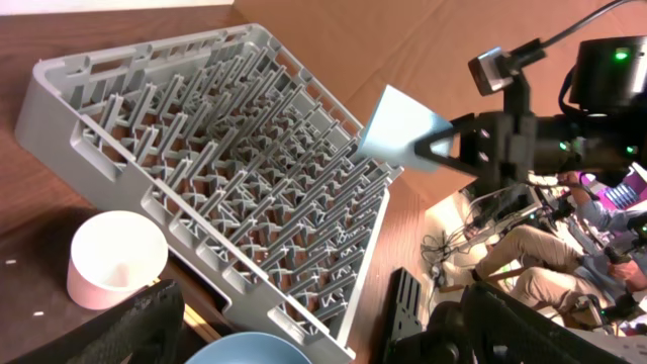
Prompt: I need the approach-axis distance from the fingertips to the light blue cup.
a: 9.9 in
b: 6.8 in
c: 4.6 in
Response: b: 6.8 in

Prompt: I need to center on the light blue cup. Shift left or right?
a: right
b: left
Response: b: left

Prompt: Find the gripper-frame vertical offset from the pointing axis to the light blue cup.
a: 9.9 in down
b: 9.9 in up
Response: a: 9.9 in down

